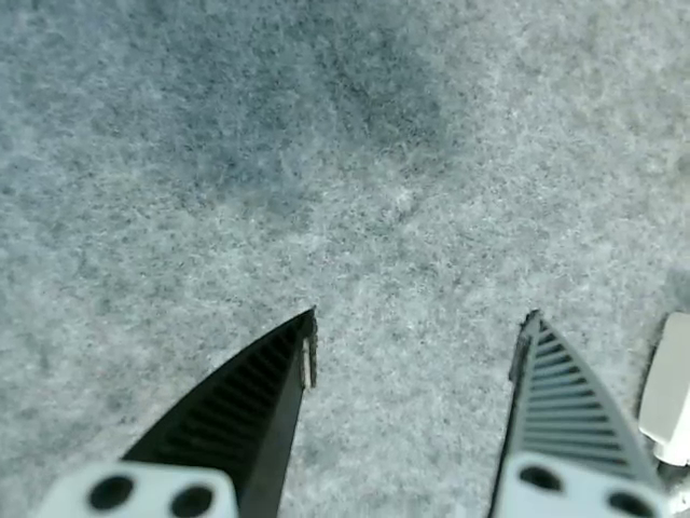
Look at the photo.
[request] i need the depth for the point at (90,17)
[reply] Approximately 20.4 cm.
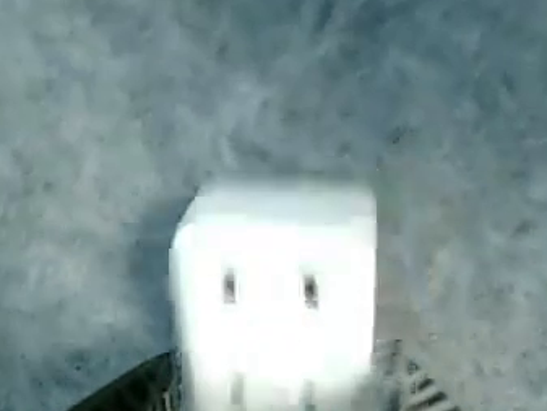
[request] i need the depth for the point at (301,78)
[reply] Approximately 13.2 cm.
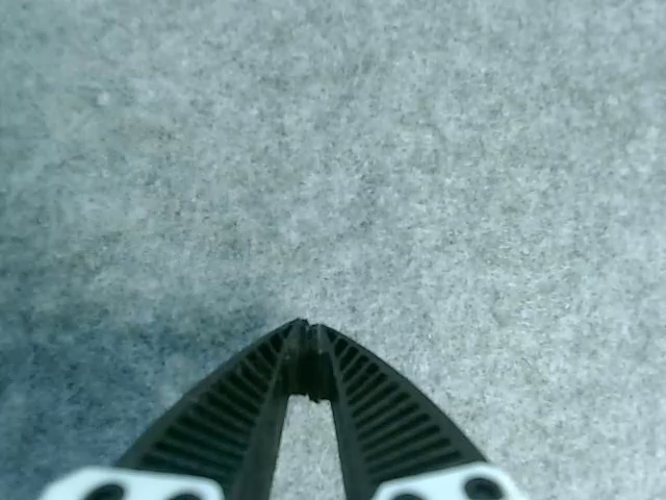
[request] i need the depth for the point at (644,163)
[reply] Approximately 17.7 cm.
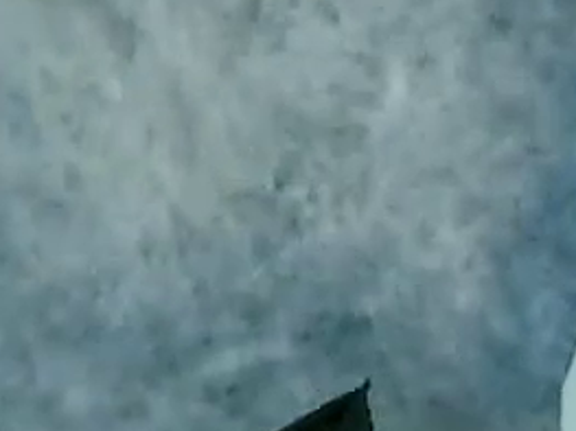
[request] i need the depth for the point at (312,7)
[reply] Approximately 12.9 cm.
